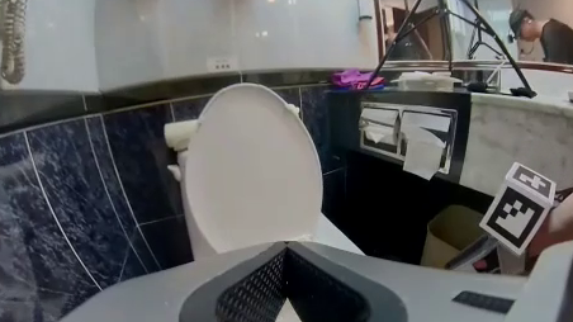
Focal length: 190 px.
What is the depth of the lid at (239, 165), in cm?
48.7
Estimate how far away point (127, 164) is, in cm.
52.4
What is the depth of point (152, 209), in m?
0.587
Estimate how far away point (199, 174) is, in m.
0.414
